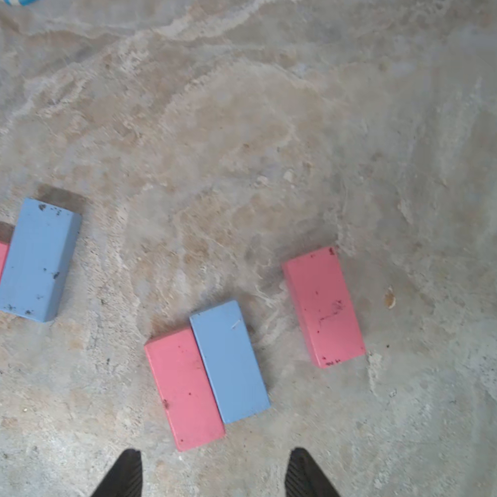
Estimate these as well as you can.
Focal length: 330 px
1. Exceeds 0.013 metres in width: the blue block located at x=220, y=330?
Yep.
